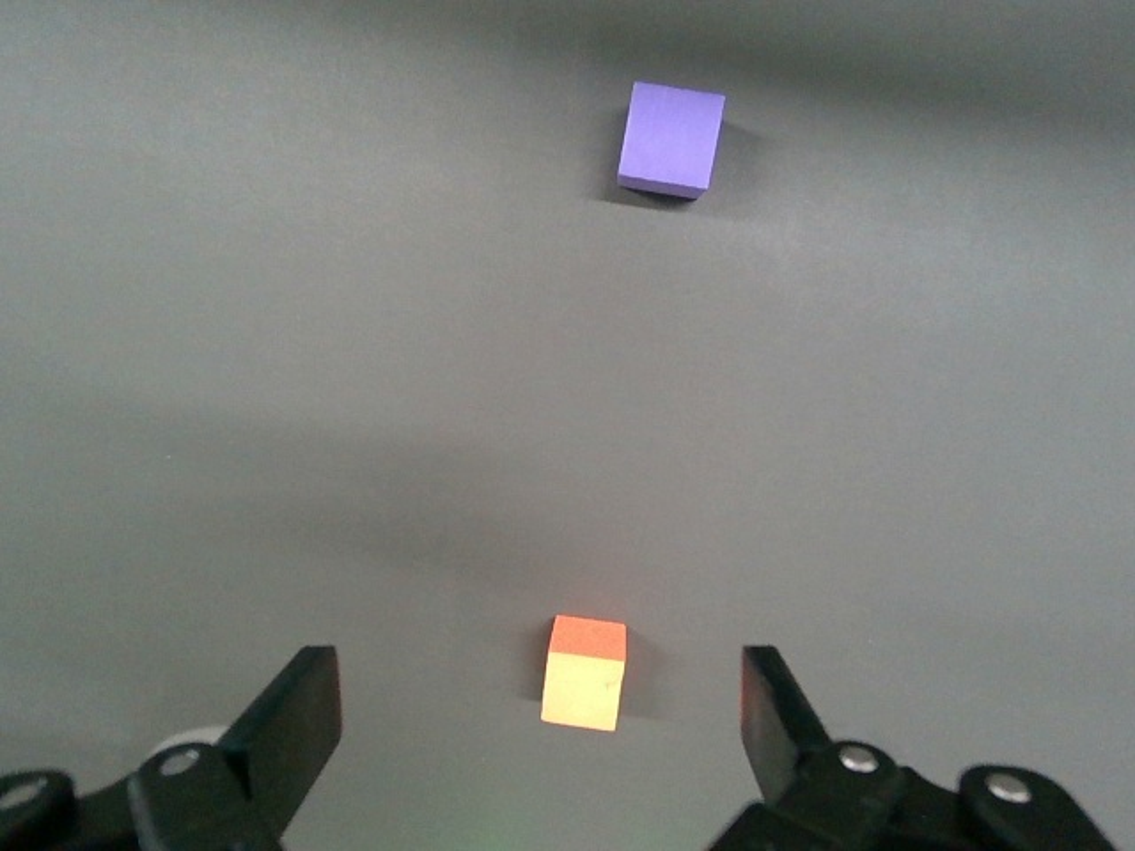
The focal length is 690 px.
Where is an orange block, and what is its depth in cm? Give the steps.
Location: (587, 676)
Edges: (577, 728), (591, 619)
Apparent size = sqrt((591 - 577)**2 + (728 - 619)**2) = 110 px
Real size ~ 8.6 cm
Depth = focal length * real size / apparent size = 690 * 8.6 / 110 = 53.9 cm
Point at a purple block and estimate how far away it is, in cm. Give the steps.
Location: (674, 139)
Edges: (625, 133), (717, 150)
Apparent size = sqrt((717 - 625)**2 + (150 - 133)**2) = 94 px
Real size ~ 6.4 cm
Depth = focal length * real size / apparent size = 690 * 6.4 / 94 = 47.0 cm
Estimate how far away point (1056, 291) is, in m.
0.509
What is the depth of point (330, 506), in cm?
58.3
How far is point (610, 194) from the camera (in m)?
0.518
